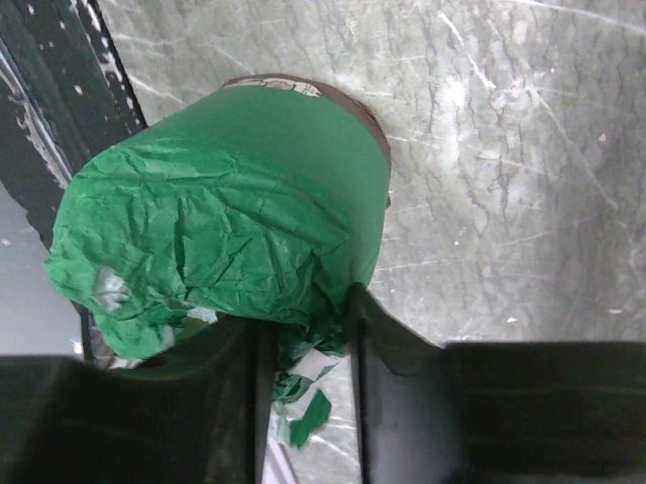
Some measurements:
In camera coordinates, point (181, 83) has a depth of 8.6 inches.
In camera coordinates, point (307, 277) has a depth of 4.3 inches.
In camera coordinates, point (407, 104) has a depth of 8.3 inches.
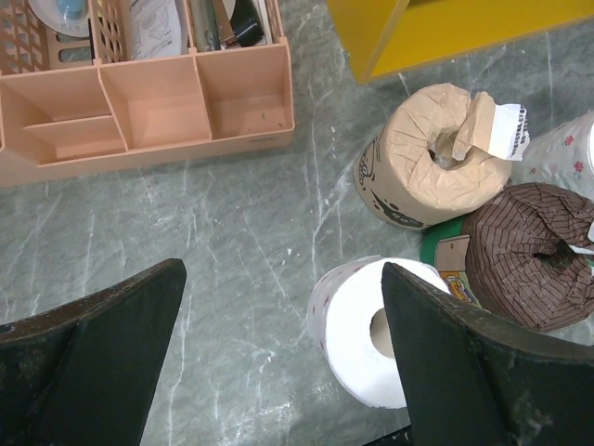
In camera coordinates, point (125, 146) has a depth of 13.4 inches.
In camera coordinates, point (344, 244) has a depth of 15.4 inches.
In camera coordinates, point (474, 225) has a depth of 11.6 inches.
